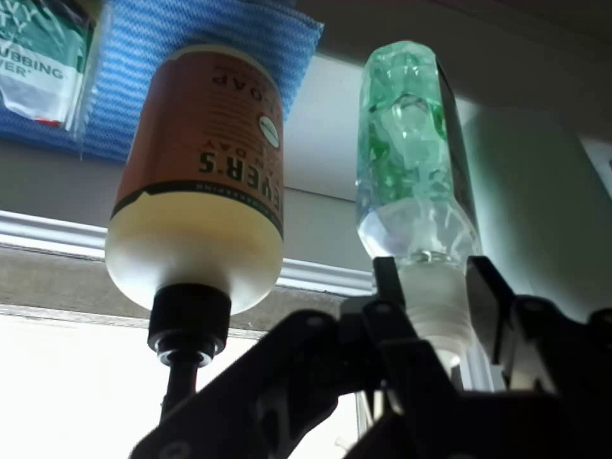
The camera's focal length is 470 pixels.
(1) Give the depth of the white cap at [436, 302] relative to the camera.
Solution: Around 159 millimeters.
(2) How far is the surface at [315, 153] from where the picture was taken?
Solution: Close to 300 millimeters.
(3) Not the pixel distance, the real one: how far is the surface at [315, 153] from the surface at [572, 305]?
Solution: About 174 millimeters apart.
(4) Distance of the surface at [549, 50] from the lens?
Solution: It's 336 millimeters away.
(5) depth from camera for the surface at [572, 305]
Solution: I'd estimate 189 millimeters.
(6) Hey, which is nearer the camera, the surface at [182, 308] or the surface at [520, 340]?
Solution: The surface at [520, 340] is nearer.
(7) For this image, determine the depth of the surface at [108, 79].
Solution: It's about 246 millimeters away.
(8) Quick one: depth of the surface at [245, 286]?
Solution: I'd say 182 millimeters.
